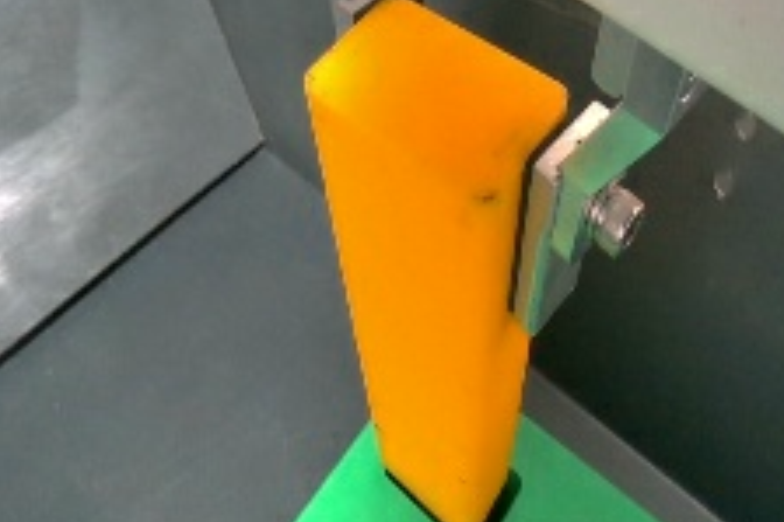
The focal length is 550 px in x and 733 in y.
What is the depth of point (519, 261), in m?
0.13
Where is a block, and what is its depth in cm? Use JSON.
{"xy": [425, 131], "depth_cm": 11.5}
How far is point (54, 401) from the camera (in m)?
0.33
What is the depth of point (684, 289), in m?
0.25
